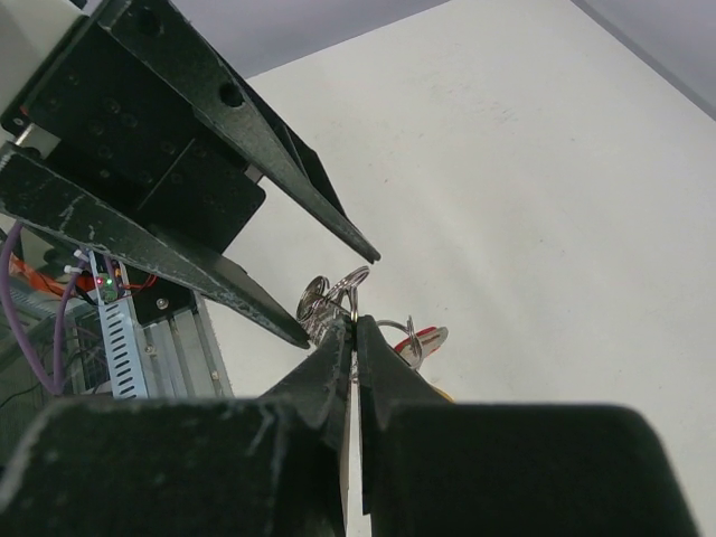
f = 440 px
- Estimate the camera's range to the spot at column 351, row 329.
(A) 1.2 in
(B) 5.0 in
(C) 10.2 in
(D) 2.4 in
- B
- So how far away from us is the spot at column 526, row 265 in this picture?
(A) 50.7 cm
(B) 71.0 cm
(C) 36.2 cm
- A
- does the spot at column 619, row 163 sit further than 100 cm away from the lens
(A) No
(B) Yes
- A
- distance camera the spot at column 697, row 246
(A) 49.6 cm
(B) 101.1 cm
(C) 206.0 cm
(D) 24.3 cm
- A
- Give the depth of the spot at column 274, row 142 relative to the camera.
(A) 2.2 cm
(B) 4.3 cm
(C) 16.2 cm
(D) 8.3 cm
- C
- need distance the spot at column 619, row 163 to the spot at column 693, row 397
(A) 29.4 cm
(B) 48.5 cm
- A
